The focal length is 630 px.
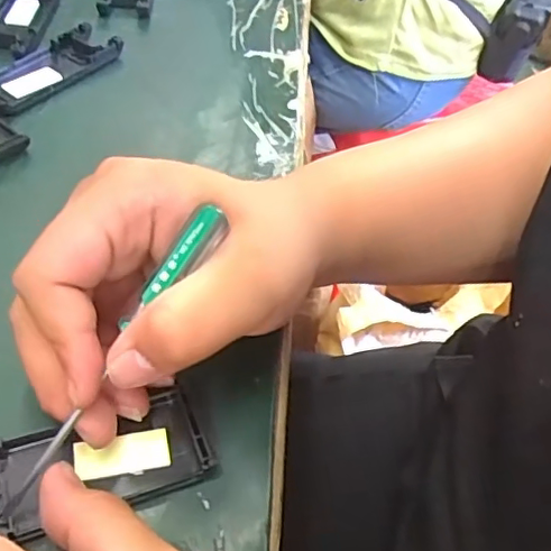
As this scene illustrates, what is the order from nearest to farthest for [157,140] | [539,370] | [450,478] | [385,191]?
1. [539,370]
2. [385,191]
3. [450,478]
4. [157,140]

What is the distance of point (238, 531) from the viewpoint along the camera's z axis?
0.736 ft

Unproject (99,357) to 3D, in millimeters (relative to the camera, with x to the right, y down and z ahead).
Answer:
(-60, 28, 211)

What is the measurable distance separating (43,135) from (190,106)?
9.3 centimetres

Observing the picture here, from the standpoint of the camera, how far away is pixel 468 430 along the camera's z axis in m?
0.306

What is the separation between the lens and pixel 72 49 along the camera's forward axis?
1.377 ft

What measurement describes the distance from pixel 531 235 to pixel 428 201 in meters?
0.047

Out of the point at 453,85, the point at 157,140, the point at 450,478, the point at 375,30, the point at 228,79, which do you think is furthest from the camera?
the point at 453,85

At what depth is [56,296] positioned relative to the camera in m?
0.203

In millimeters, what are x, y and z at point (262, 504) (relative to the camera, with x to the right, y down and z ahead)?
(-5, 85, 231)

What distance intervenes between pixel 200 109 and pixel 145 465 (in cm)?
23.9

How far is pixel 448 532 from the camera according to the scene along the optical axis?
0.312 metres

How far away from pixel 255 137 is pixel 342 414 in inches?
7.40

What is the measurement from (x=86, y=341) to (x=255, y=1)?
379mm

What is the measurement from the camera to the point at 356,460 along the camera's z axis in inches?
15.74

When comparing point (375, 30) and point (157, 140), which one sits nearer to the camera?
point (157, 140)

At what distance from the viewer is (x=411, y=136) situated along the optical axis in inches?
12.79

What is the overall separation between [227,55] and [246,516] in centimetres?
33.2

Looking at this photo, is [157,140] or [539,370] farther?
[157,140]

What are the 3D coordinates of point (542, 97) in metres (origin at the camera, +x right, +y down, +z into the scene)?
(0.141, -0.095, 0.337)

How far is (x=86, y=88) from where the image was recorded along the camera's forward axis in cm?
40.1

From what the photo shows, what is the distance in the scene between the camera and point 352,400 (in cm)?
42.2

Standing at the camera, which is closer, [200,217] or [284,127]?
[200,217]
